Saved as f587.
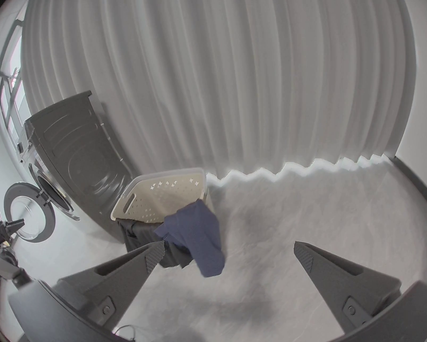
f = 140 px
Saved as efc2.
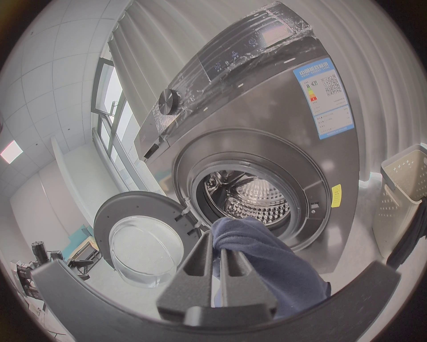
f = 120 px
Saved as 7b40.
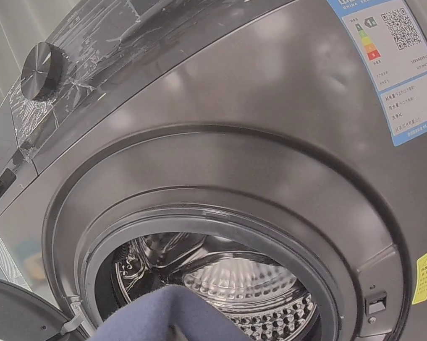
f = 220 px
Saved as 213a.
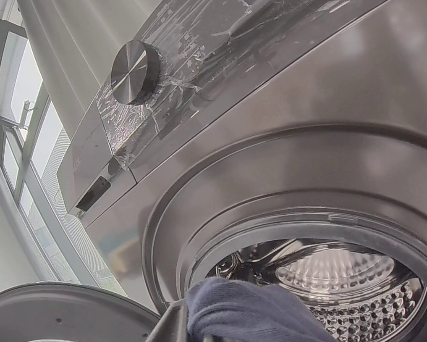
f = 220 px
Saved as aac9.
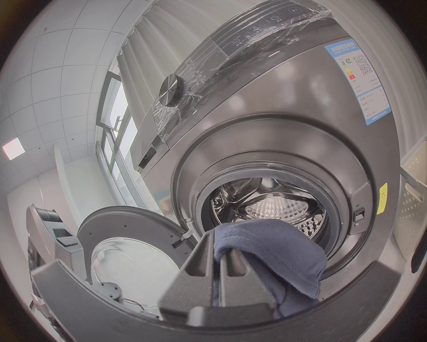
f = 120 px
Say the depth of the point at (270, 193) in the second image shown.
0.556 metres
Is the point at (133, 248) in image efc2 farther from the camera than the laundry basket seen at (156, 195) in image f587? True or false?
False
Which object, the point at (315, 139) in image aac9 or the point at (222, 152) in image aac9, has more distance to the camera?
The point at (222, 152) in image aac9
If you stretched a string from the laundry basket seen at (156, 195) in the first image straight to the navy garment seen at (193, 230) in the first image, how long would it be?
0.413 metres
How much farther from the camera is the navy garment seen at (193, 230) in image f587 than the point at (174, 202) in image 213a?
0.135 metres
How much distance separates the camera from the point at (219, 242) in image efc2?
0.074 metres
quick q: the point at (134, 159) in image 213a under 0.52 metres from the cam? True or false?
True
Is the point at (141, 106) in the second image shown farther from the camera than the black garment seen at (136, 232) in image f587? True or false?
True
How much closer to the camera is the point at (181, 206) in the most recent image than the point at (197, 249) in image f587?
0.083 metres
